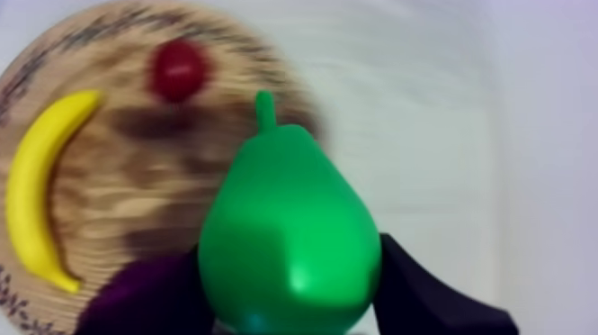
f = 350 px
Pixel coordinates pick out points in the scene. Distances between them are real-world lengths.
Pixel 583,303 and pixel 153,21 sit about 0.522 meters from each other.
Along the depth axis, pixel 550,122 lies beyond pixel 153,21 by 0.081 meters.
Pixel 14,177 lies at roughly 0.182 meters from the camera.
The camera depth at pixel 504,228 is 0.383 meters.
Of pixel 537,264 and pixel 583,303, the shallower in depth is pixel 583,303.
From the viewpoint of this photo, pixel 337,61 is 0.316 meters away.
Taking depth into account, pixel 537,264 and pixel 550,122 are 0.171 meters apart.
